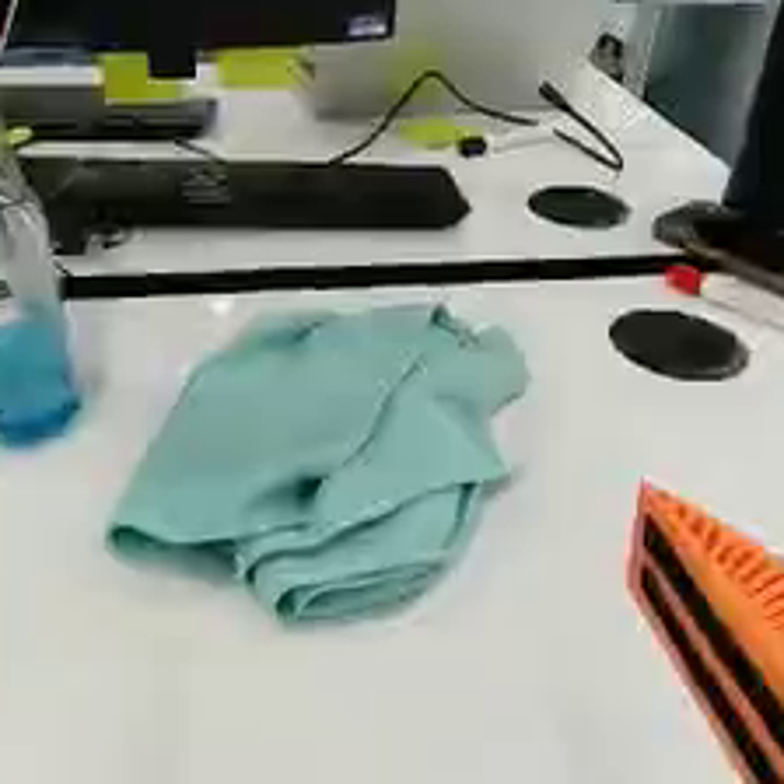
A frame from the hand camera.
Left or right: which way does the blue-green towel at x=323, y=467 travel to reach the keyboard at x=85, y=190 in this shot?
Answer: left
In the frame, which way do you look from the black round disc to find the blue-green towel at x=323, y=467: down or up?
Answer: down
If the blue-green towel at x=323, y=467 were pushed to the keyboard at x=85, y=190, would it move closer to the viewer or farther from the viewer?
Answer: farther
